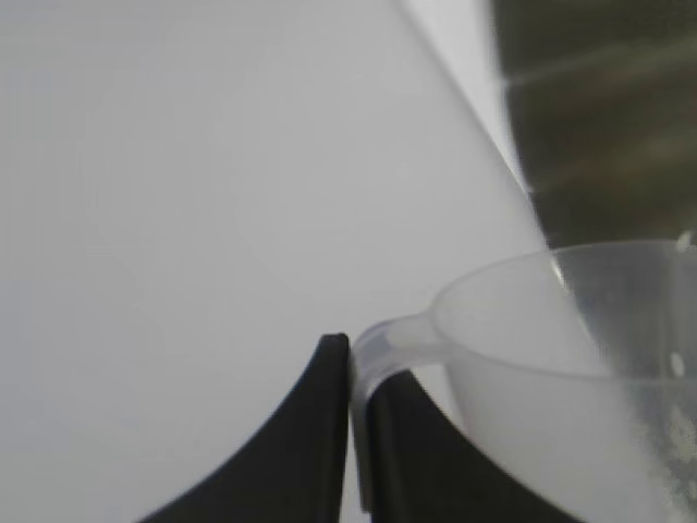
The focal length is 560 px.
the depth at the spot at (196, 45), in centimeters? About 42.1 cm.
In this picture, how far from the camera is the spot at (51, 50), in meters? About 0.416 m.
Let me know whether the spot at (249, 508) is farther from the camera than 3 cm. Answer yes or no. Yes.
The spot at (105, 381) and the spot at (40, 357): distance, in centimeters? About 4.7 cm.
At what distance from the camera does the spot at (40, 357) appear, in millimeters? About 393 mm.
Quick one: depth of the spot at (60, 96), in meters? About 0.413 m.
